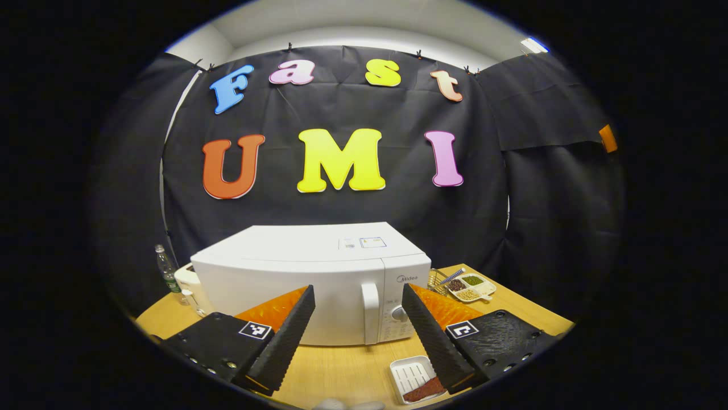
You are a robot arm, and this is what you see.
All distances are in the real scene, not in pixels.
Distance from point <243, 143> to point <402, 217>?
72.7cm

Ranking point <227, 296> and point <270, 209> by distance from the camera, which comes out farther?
point <270, 209>

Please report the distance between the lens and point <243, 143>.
56.5cm

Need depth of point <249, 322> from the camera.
6.5cm

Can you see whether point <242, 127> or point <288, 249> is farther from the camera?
point <242, 127>

